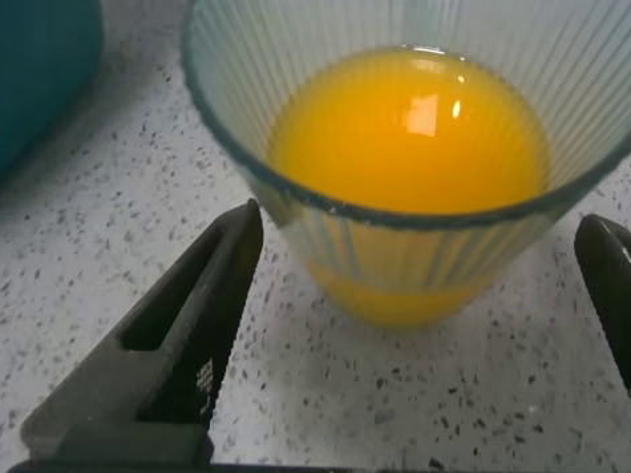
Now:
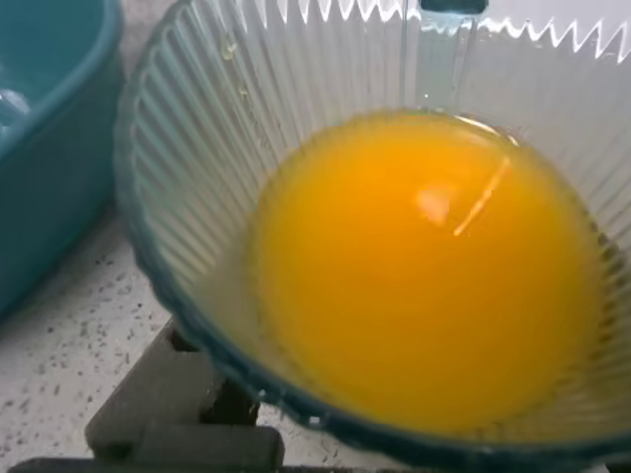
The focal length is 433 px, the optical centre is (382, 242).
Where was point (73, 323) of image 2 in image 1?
[50, 211]
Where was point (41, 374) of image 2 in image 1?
[20, 259]
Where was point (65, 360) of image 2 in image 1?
[44, 246]
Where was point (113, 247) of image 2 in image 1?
[87, 138]
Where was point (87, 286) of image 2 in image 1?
[62, 175]
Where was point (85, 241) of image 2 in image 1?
[58, 130]
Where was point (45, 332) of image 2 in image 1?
[22, 220]
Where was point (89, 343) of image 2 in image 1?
[68, 230]
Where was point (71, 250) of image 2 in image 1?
[43, 139]
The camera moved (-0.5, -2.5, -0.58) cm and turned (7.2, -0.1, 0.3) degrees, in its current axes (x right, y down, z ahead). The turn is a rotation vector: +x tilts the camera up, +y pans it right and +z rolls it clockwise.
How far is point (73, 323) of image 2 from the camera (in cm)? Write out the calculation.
Same point in image 1: (50, 211)
Lens distortion: small
Without the rotation = (50, 211) rotated by (-7.2, 0.1, -0.3) degrees = (51, 267)
Parallax in y = 267 - 323 = -56 px
Pixels from centre = 267 - 242 = 25 px
Depth = (focal length * move down - pixels from centre * move ahead) / parallax = (433 * (-2.5) - 25 * (-0.58)) / (-56) = (-1082.5 - (-14.5)) / (-56) = -1068 / (-56) = 19.1 cm
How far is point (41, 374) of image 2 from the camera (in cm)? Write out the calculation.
Same point in image 1: (20, 259)
Lens distortion: small
Without the rotation = (20, 259) rotated by (-7.2, 0.1, -0.3) degrees = (17, 316)
Parallax in y = 316 - 374 = -58 px
Pixels from centre = 316 - 242 = 74 px
Depth = (focal length * move down - pixels from centre * move ahead) / parallax = (433 * (-2.5) - 74 * (-0.58)) / (-58) = (-1082.5 - (-42.92)) / (-58) = -1039.58 / (-58) = 17.9 cm
